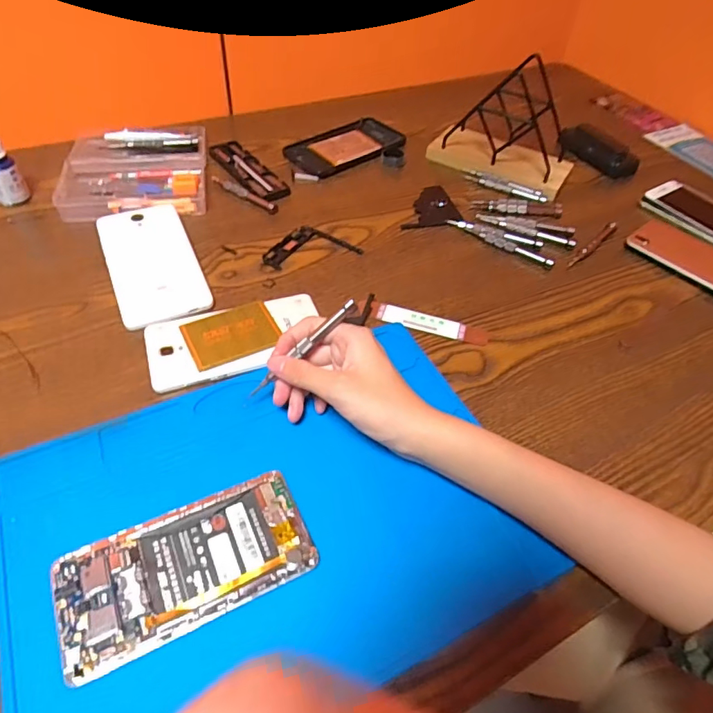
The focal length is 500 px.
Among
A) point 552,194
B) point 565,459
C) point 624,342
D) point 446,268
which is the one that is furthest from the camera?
point 552,194

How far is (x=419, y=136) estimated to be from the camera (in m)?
0.692

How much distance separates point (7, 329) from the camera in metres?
0.418

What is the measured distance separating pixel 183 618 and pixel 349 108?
70.9 cm

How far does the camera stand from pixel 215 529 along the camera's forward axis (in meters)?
0.314

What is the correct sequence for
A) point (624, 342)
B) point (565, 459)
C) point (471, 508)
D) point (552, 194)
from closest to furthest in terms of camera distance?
point (471, 508)
point (565, 459)
point (624, 342)
point (552, 194)

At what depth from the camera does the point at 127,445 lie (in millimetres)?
356

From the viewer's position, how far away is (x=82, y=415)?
1.203ft

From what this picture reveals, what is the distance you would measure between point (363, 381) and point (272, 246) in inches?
9.39

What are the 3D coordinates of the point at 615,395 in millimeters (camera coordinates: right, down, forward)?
(214, 32, 417)

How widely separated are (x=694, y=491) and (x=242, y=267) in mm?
415

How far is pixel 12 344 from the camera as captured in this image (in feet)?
1.336

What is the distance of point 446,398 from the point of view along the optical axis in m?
0.394

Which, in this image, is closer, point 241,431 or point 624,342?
point 241,431

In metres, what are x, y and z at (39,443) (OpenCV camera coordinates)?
(-0.221, 0.060, 0.350)

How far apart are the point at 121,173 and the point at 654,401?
588 mm

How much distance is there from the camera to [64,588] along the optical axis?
0.284m

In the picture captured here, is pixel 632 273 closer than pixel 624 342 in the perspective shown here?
No

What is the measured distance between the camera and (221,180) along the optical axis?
0.572 metres

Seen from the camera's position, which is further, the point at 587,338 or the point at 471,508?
the point at 587,338

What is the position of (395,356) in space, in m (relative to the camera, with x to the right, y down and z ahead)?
(0.032, 0.000, 0.417)

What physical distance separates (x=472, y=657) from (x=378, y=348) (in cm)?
19.3

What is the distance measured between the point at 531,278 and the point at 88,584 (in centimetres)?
44.4
